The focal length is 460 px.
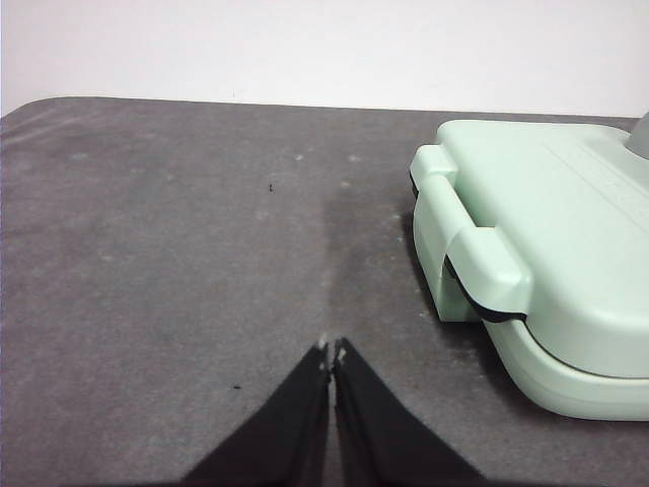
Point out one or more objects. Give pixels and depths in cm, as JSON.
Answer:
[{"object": "desk", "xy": [184, 264], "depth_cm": 34.4}]

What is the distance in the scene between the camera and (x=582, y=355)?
0.672ft

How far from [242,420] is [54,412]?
3.74 inches

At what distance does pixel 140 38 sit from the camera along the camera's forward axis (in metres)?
0.631

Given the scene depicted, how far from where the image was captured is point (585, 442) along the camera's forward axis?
9.25 inches

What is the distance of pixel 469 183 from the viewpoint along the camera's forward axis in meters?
0.302

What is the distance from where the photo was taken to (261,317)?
300mm

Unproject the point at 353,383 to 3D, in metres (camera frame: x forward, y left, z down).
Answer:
(0.094, -0.004, 0.028)

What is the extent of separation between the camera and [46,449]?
21.6cm

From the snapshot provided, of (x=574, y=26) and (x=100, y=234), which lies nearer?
(x=100, y=234)

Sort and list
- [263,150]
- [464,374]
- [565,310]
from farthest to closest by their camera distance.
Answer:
[263,150]
[464,374]
[565,310]

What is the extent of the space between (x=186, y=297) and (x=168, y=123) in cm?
36.7

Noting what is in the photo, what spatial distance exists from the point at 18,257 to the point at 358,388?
1.126ft

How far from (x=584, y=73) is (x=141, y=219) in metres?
0.668

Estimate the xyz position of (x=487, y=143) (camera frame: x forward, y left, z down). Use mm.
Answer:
(343, -115, -75)

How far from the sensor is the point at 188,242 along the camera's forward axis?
36.9cm

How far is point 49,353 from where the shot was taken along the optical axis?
0.266 meters

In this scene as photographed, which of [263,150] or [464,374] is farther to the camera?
[263,150]
